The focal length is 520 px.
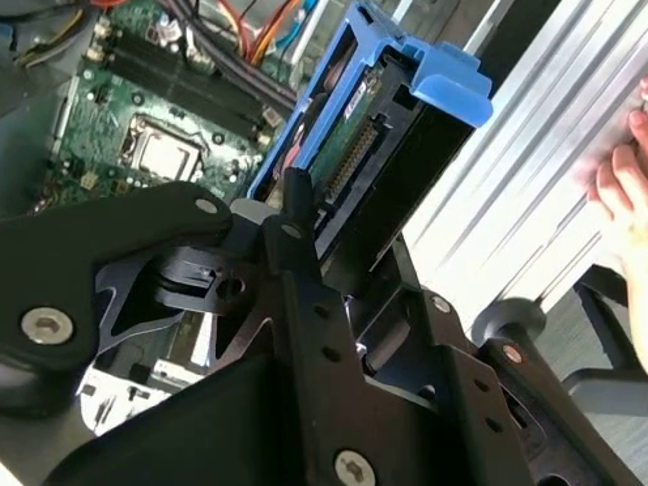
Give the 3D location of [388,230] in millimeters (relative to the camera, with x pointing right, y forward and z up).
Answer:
(17, 136, 3)

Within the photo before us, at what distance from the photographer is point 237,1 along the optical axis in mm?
414

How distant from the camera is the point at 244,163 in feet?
1.516

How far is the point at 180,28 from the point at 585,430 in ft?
1.278

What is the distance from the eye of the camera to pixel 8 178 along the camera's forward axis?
1.286ft

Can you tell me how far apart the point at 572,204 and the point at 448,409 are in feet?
1.561

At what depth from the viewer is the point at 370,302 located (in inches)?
5.47

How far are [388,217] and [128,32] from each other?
359mm

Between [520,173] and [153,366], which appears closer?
[153,366]

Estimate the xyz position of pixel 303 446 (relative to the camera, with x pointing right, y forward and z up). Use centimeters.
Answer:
(-0.3, 6.5, -2.6)

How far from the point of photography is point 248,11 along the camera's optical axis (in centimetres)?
41.6

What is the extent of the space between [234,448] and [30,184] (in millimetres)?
466

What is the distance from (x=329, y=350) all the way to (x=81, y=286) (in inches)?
1.56

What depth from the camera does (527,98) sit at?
45.7cm

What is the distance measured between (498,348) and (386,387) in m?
0.039

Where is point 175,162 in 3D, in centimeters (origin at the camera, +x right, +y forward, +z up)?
(-13.2, 45.6, 7.1)

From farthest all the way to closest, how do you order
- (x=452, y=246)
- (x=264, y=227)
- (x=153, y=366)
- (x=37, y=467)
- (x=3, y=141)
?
(x=452, y=246) → (x=153, y=366) → (x=3, y=141) → (x=264, y=227) → (x=37, y=467)

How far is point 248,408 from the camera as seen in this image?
7.4cm

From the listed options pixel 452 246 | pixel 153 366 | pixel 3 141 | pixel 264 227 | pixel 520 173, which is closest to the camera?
pixel 264 227

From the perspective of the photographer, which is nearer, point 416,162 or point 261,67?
point 416,162

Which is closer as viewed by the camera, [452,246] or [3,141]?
[3,141]

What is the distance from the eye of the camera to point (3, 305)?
0.216 ft

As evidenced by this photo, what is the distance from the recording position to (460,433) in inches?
3.27
